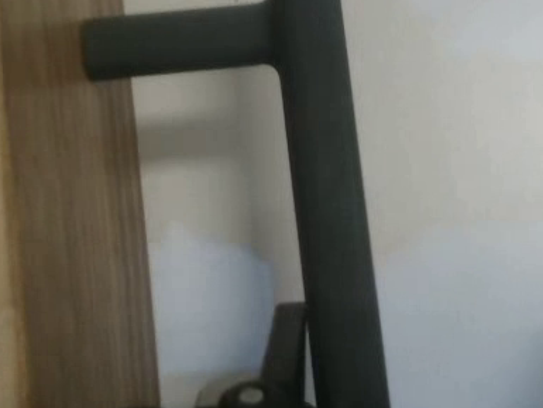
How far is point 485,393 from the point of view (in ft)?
0.802

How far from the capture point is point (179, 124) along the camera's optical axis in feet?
0.839

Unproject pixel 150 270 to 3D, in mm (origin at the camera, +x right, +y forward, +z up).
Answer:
(-35, 252, -19)

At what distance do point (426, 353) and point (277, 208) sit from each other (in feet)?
0.199

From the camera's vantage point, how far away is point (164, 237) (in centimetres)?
25.4

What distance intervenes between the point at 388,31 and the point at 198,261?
3.53 inches

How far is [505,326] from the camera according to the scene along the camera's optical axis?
0.246 meters

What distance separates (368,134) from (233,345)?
0.073 m

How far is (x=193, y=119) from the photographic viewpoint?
25.6 centimetres

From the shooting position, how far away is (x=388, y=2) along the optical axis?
10.07 inches

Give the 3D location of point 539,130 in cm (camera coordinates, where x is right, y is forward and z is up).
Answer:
(8.0, 25.0, 2.2)

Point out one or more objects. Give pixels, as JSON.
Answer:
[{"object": "black bar handle", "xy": [320, 161]}]

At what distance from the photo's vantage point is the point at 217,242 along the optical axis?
0.830ft

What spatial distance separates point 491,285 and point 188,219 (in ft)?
0.299

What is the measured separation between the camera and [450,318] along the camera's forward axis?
247 millimetres
